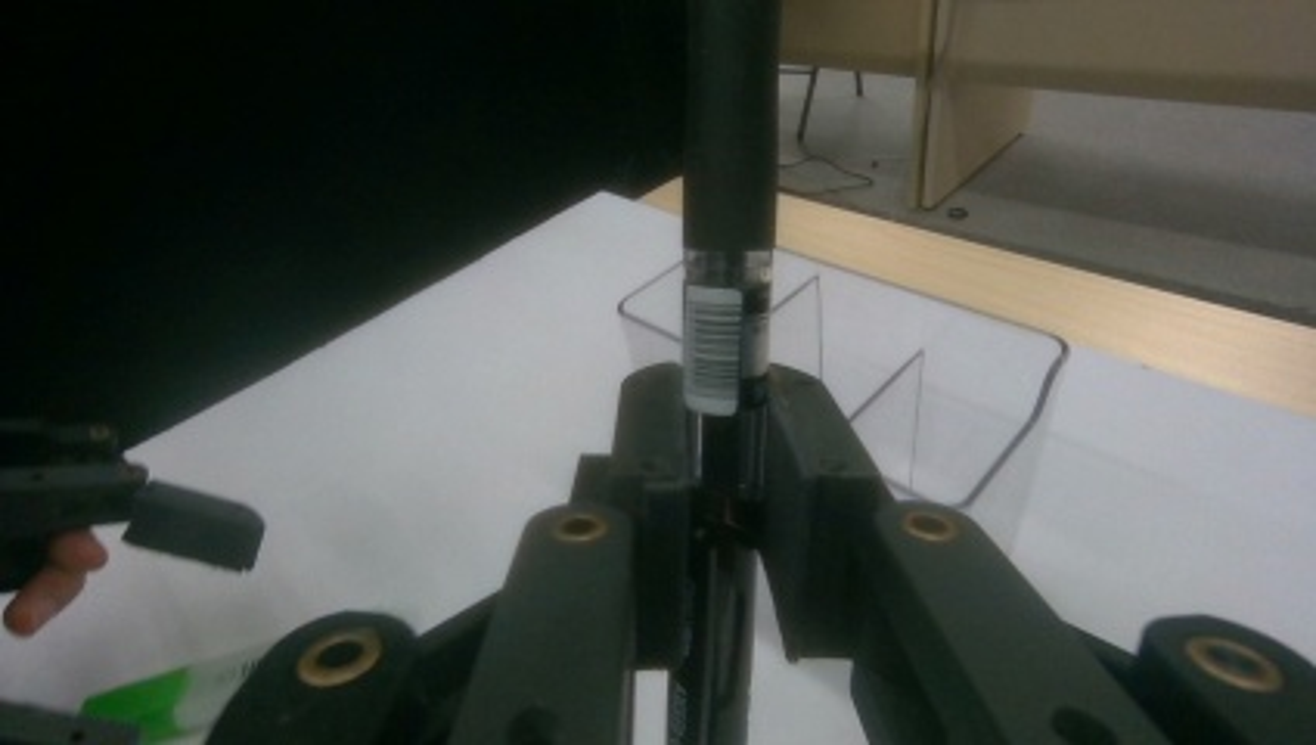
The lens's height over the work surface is 23.1 cm.
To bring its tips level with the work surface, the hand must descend 15.4 cm.
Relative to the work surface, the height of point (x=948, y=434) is 5.2 cm.
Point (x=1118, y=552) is 0.0 cm above the work surface.
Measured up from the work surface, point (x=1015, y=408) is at 7.4 cm.
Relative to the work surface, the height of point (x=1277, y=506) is 0.0 cm.
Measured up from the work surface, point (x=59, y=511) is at 9.8 cm.
